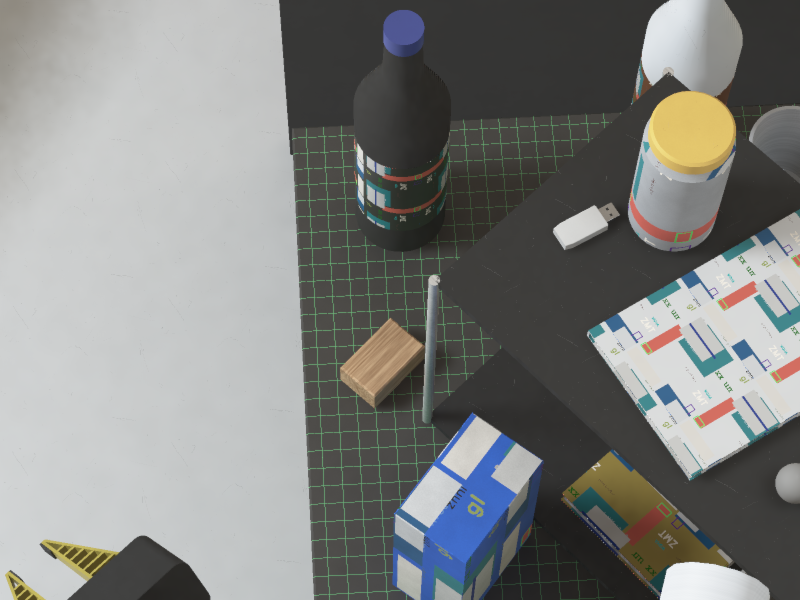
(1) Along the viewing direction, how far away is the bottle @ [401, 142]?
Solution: 5.9 feet
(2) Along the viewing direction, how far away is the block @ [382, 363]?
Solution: 6.2 feet
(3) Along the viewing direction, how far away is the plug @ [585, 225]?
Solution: 5.5 feet
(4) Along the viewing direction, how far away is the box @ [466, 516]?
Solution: 5.6 feet
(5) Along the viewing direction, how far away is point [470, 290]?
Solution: 5.5 feet
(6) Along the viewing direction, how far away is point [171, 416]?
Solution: 8.5 feet
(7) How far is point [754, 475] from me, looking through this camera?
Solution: 5.3 feet
